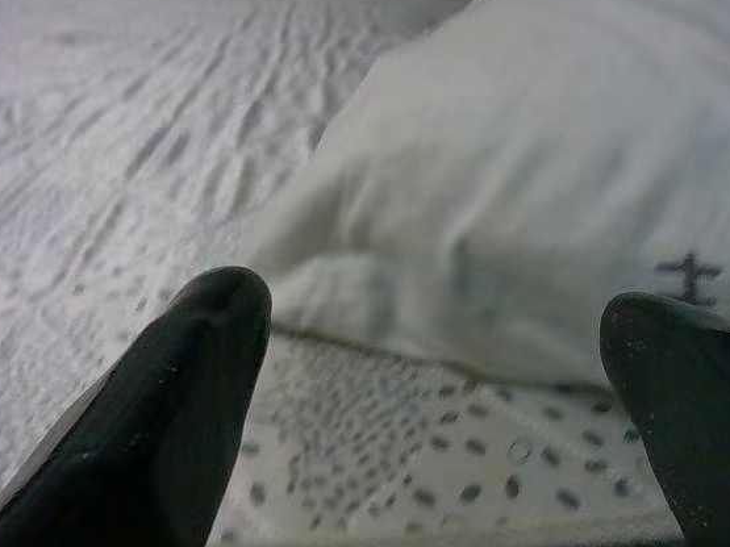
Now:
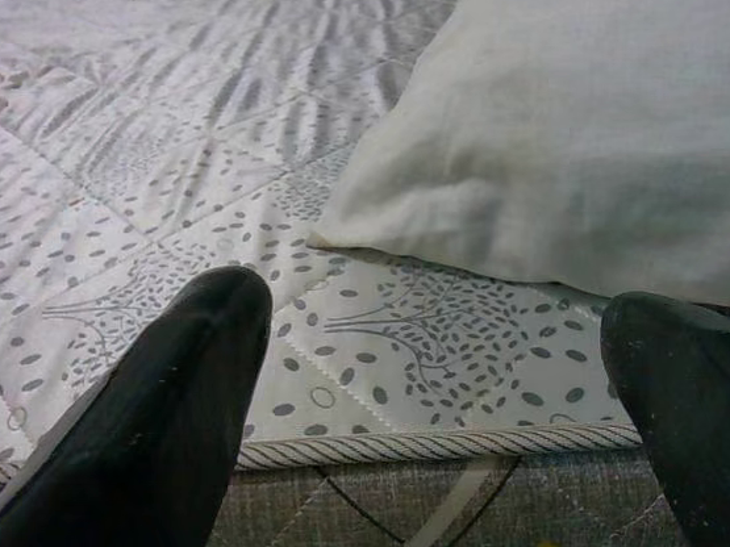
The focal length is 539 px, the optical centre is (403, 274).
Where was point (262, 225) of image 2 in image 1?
[161, 292]
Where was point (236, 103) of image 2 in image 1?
[159, 157]
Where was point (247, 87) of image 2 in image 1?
[174, 141]
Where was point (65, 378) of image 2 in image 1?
out of view
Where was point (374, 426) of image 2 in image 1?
[245, 533]
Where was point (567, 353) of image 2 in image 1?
[468, 442]
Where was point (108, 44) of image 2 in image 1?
[37, 88]
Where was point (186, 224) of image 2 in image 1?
[78, 288]
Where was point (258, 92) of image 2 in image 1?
[184, 146]
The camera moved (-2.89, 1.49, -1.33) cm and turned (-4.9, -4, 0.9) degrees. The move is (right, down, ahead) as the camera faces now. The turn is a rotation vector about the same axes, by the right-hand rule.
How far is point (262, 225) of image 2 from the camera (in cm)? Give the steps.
Match in image 1: (161, 292)
Lens distortion: small
With the camera's turn undone = (161, 292) rotated by (4.9, 4, -0.9) degrees = (205, 249)
Disparity in x = 205 − 262 = -57 px
Pixels from centre = 205 − 403 = -198 px
Depth = (focal length × move right − pixels from centre × move ahead) ÷ disparity = (539 × (-2.89) − (-198) × (-1.33)) ÷ (-57) = (-1557.71 − 263.34) ÷ (-57) = -1821.05 ÷ (-57) = 31.9 cm
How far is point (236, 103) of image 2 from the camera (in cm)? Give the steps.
Match in image 1: (159, 157)
Lens distortion: small
With the camera's turn undone = (159, 157) rotated by (4.9, 4, -0.9) degrees = (196, 115)
Disparity in x = 196 − 236 = -40 px
Pixels from centre = 196 − 403 = -207 px
Depth = (focal length × move right − pixels from centre × move ahead) ÷ disparity = (539 × (-2.89) − (-207) × (-1.33)) ÷ (-40) = (-1557.71 − 275.31) ÷ (-40) = -1833.02 ÷ (-40) = 45.8 cm
